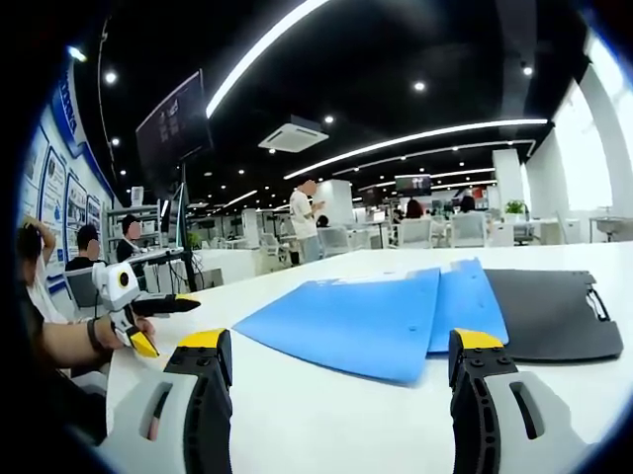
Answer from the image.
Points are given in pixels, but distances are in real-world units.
what is distance between pixel [440, 274] and pixel [347, 189]
Answer:
16.4 ft
For this image, determine the depth of pixel [338, 233].
Answer:
9.4 ft
Pixel [259, 219] — depth?
Answer:
15.7 ft
I'm wondering how far pixel [436, 329] is from pixel [433, 131].
Answer:
14.5 ft
